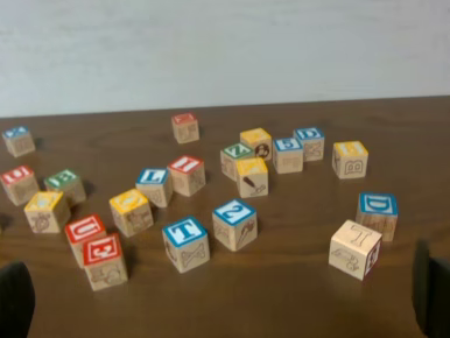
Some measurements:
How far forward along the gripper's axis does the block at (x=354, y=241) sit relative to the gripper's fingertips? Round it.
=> The block at (x=354, y=241) is 7 inches ahead.
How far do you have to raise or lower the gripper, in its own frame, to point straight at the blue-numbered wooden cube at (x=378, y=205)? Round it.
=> You'd move 4 inches down.
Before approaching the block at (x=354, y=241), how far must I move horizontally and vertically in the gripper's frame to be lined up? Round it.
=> It's 4 inches right and 4 inches down.
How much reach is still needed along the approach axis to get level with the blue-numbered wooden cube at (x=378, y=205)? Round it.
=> 8 inches forward.
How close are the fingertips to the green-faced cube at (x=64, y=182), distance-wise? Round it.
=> Estimated at 14 inches.
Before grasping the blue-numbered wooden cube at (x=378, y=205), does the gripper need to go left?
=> No.
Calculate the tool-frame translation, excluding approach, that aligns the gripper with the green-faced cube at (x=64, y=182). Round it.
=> Go 7 inches left and 5 inches down.
